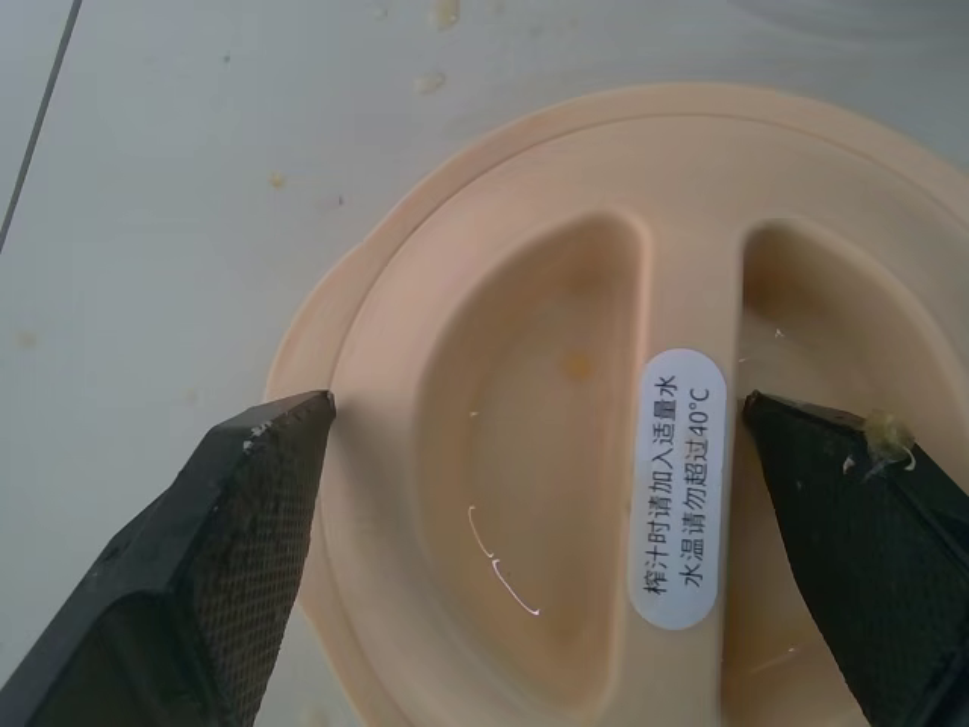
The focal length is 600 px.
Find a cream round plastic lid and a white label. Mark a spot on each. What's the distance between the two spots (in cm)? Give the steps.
Cream round plastic lid: pixel (729, 241), depth ≈ 9.6 cm
White label: pixel (682, 430), depth ≈ 8.4 cm
Difference across the image ≈ 3.2 cm
Depth difference = 9.6 - 8.4 = 1.2 cm
Straight-line distance = √(difference across the image² + depth difference²) = √(3.2² + 1.2²) = 3.4 cm
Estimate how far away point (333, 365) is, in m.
0.104
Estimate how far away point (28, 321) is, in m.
0.136
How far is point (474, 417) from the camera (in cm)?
10.8
